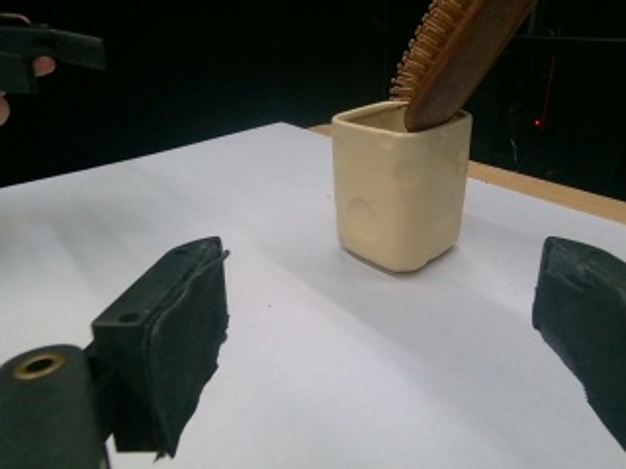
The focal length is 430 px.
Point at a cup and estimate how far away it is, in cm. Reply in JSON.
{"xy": [400, 170], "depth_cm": 27.8}
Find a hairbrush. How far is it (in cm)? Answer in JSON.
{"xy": [466, 30], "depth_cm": 22.6}
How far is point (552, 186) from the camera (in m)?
0.499
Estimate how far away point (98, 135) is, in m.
0.708
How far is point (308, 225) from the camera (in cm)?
39.9
